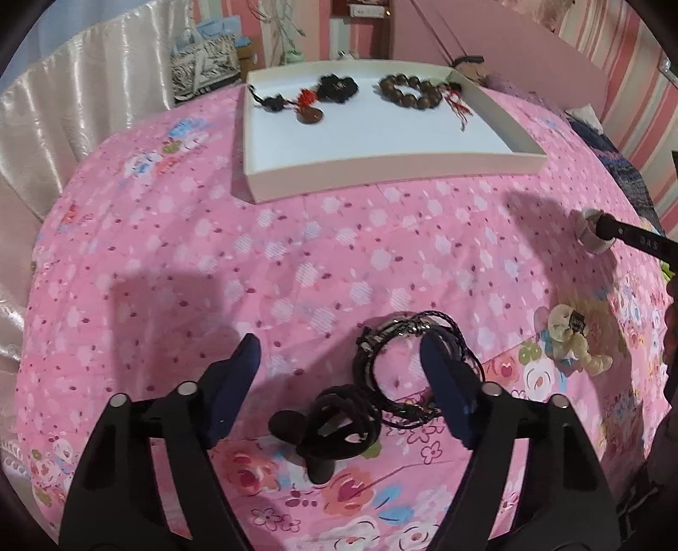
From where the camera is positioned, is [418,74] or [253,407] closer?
[253,407]

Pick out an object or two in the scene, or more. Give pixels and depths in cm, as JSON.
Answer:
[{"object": "shallow white cardboard tray", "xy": [382, 170], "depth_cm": 20.2}, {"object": "pink floral bedspread", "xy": [297, 254], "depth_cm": 18.3}]

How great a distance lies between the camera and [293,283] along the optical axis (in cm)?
17.2

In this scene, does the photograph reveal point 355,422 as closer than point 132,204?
Yes

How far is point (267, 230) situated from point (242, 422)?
0.136 m

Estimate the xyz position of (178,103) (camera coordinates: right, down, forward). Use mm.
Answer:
(-467, -488, 542)

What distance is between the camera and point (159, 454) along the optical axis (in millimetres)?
111

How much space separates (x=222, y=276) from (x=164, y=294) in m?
0.050

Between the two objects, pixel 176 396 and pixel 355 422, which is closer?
pixel 176 396

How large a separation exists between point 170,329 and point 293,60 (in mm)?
1137

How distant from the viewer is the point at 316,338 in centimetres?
15.6

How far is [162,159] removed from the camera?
0.220 m

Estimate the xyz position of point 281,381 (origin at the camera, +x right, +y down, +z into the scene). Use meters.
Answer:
(-0.034, 0.066, 0.143)

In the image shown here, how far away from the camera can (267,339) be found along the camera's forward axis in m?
0.155

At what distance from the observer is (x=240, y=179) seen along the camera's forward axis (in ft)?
0.706

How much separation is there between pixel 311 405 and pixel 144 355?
0.401 feet

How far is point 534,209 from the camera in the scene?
0.218 meters

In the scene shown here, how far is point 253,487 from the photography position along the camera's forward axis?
110mm
